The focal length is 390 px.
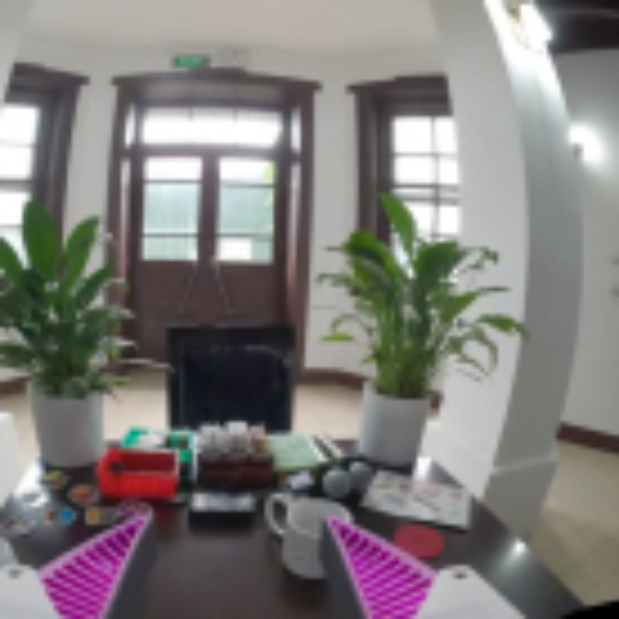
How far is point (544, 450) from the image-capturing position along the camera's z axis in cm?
141.9

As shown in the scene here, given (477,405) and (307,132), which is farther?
(307,132)

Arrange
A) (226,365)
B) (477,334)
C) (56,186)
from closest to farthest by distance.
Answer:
1. (477,334)
2. (226,365)
3. (56,186)

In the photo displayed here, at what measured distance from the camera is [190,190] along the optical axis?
3.68 m

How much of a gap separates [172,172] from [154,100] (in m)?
0.85

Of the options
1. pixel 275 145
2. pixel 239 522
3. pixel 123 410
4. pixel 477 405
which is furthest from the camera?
pixel 275 145

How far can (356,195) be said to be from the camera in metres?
3.59

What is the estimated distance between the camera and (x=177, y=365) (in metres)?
1.24

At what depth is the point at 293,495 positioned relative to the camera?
2.066 ft

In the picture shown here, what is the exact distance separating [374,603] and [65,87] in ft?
13.40

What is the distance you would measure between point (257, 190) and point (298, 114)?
88.9 cm

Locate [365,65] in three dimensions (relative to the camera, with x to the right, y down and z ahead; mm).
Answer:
(680, -2459, 3329)

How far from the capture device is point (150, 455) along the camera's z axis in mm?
640

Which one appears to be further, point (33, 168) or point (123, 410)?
point (33, 168)

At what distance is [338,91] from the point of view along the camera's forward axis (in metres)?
3.41

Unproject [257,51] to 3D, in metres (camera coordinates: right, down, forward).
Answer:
(-0.350, -2.550, 3.193)

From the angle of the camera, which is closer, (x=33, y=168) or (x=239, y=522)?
(x=239, y=522)

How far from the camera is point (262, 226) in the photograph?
386.0 centimetres

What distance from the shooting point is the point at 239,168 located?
147.00 inches

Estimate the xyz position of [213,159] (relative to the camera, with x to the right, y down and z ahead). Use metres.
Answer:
(-0.890, -1.526, 3.640)

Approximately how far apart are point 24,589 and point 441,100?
12.932ft

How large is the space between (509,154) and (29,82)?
3.71 m

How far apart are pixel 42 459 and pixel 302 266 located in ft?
9.93
